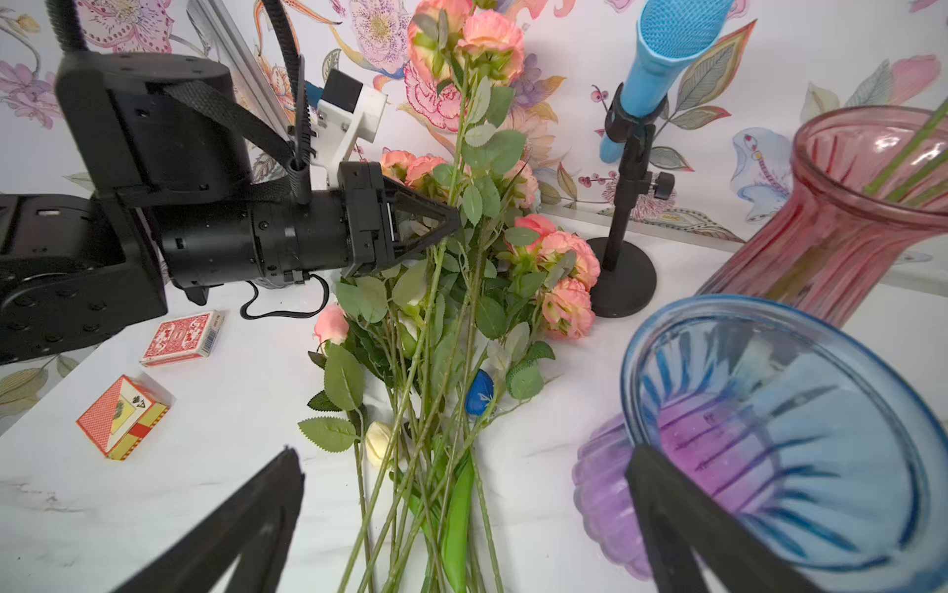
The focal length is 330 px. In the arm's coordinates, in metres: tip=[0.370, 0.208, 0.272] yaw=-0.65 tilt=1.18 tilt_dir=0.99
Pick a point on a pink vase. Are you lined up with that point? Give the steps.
Pink vase: at (821, 254)
Where the gripper would land, going straight down: (514, 550)
Offset right in the picture ≈ 0.226 m
Offset up in the picture ≈ 0.136 m
Picture right, in the arm's axes = (cos(yaw), sin(yaw)) = (cos(-0.65), sin(-0.65)) = (0.796, -0.605)
Picture up, in the arm's axes = (-sin(yaw), cos(yaw)) = (0.605, 0.796)
Move = offset right × picture right + offset up × picture up = 0.226 × (0.796, -0.605) + 0.136 × (0.605, 0.796) = (0.262, -0.028) m
Target = tip + move = (0.370, 0.208) + (0.262, -0.028) = (0.632, 0.180) m
Length of the move = √(0.262² + (-0.028)²) = 0.263 m
Lined up (within 0.02 m)? 0.263 ≥ 0.02, so no
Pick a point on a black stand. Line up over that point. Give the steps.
Black stand: at (623, 291)
Where the gripper would land, going straight down: (514, 550)
Offset right in the picture ≈ 0.153 m
Offset up in the picture ≈ 0.230 m
Picture right, in the arm's axes = (cos(yaw), sin(yaw)) = (cos(-0.65), sin(-0.65)) = (0.796, -0.605)
Picture up, in the arm's axes = (-sin(yaw), cos(yaw)) = (0.605, 0.796)
Move = offset right × picture right + offset up × picture up = 0.153 × (0.796, -0.605) + 0.230 × (0.605, 0.796) = (0.261, 0.091) m
Target = tip + move = (0.370, 0.208) + (0.261, 0.091) = (0.631, 0.299) m
Length of the move = √(0.261² + 0.091²) = 0.276 m
Already lined up (within 0.02 m)? 0.276 ≥ 0.02, so no
